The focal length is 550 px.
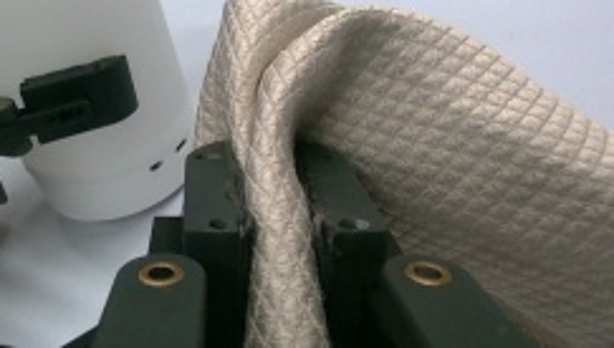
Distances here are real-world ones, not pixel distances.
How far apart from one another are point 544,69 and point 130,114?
0.16m

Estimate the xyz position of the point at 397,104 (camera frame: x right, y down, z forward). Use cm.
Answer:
(1.6, -1.3, 10.2)

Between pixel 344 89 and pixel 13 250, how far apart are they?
22.8 cm

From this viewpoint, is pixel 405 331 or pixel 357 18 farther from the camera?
pixel 357 18

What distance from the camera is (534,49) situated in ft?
0.80

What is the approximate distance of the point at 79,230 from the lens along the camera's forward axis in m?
0.26

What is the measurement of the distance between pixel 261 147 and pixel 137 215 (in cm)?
17.6

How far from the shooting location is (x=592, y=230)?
0.10m

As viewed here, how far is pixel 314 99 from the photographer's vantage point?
4.14 inches

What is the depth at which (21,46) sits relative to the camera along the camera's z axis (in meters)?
0.18

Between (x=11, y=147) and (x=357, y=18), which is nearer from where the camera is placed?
(x=357, y=18)

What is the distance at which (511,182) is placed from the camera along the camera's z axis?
0.325ft

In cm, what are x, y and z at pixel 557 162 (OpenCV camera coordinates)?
(3.9, -0.2, 9.5)

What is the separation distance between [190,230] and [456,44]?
0.184ft

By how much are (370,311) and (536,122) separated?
0.145ft

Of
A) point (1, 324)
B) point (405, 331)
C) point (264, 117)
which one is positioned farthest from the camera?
point (1, 324)

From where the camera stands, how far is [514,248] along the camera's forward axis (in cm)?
10.4

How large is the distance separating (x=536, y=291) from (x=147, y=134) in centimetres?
16.6

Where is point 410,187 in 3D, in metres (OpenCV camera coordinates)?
(0.019, 0.003, 0.107)

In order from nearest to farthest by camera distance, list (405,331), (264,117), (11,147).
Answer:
(405,331) → (264,117) → (11,147)

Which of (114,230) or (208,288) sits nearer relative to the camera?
(208,288)

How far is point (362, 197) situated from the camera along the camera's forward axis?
88mm

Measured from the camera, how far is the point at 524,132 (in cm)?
9.6
